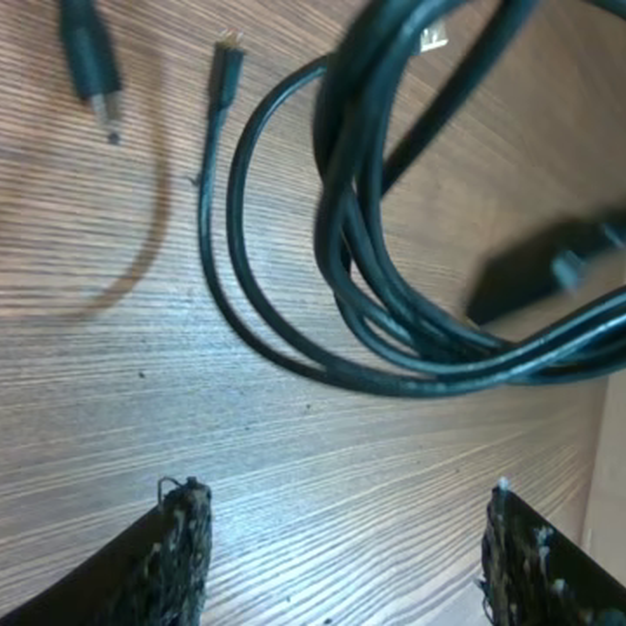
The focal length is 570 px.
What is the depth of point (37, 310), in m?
0.20
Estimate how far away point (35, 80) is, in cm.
18.4
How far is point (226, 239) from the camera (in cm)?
24.9
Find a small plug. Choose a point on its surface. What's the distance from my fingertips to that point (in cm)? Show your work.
Where the fingertips would meet: at (350, 514), depth ≈ 9.5 cm
Small plug: at (86, 37), depth ≈ 19.3 cm
Ahead = object depth - fingertip depth = 19.3 - 9.5 = 9.8 cm
Right of the fingertips ≈ -9.2 cm
Down from the fingertips ≈ -13.0 cm
Distance = sqrt(ahead^2 + right^2 + down^2) = sqrt(9.8^2 + (-9.2)^2 + (-13.0)^2) = 18.7 cm
